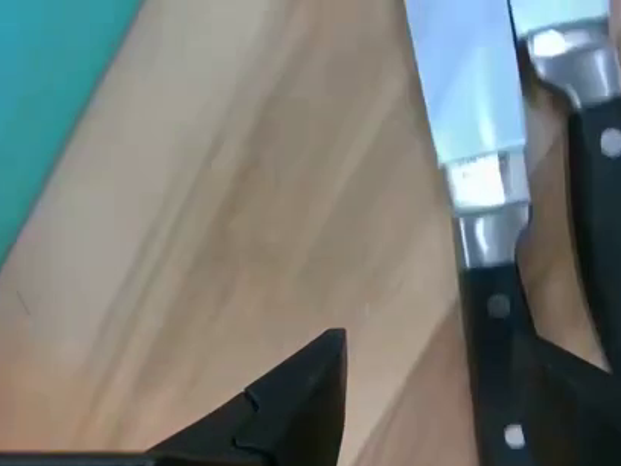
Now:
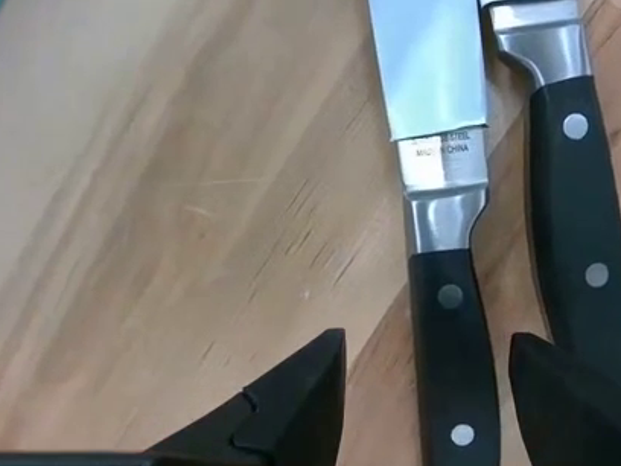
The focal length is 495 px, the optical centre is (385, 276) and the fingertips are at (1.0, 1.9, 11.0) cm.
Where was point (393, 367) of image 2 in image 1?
[449, 373]
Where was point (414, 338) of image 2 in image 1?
[467, 346]
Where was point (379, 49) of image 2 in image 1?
[423, 84]
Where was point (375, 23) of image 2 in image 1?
[418, 60]
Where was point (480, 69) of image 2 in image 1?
[518, 95]
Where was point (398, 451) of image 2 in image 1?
[456, 453]
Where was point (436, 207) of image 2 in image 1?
[482, 225]
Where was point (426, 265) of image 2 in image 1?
[475, 278]
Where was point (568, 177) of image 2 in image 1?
[607, 191]
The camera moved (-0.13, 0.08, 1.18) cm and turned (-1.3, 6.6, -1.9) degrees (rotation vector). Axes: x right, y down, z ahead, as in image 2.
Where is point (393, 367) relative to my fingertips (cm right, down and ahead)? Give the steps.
Match in image 1: (449, 373)
Lens distortion: small
With the camera's turn undone = (449, 373) rotated by (1.3, -6.6, 1.9) degrees = (388, 362)
Disparity in x = 388 - 393 = -5 px, too small to triangulate
Depth by eye ≈ 13.7 cm
Right of the camera = (x - centre x) * depth / focal length = (393 - 385) * 13.7 / 495 = 0.2 cm
Down from the camera = (y - centre y) * depth / focal length = (367 - 276) * 13.7 / 495 = 2.5 cm
Offset = (right, down, depth) - fingertips = (0.2, 2.5, 13.7) - (1.0, 1.9, 11.0) = (-0.8, 0.6, 2.7) cm
Between the fingers? no
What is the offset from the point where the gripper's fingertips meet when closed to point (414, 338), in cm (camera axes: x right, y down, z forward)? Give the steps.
Match in image 1: (467, 346)
Lens distortion: small
With the camera's turn undone = (467, 346) rotated by (1.3, -6.6, 1.9) degrees = (407, 336)
Disparity in x = 407 - 414 = -7 px, too small to triangulate
Depth by eye ≈ 12.4 cm
Right of the camera = (x - centre x) * depth / focal length = (414 - 385) * 12.4 / 495 = 0.7 cm
Down from the camera = (y - centre y) * depth / focal length = (338 - 276) * 12.4 / 495 = 1.6 cm
Offset = (right, down, depth) - fingertips = (0.7, 1.6, 12.4) - (1.0, 1.9, 11.0) = (-0.3, -0.3, 1.4) cm
Between the fingers? maybe
